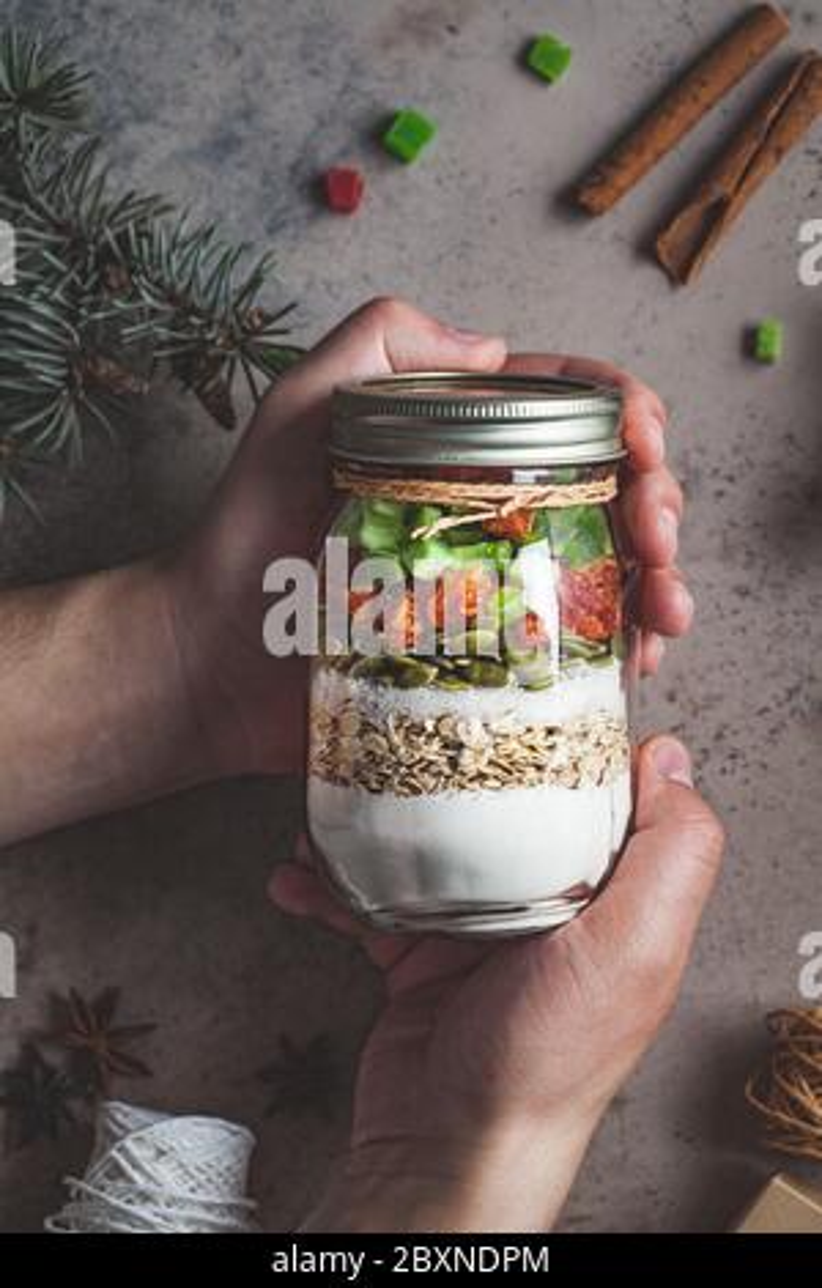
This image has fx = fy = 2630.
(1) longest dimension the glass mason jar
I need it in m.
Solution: Probably 0.132 m.
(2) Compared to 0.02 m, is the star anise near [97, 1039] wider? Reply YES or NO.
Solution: YES
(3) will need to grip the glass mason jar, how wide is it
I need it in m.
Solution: Something like 0.074 m.
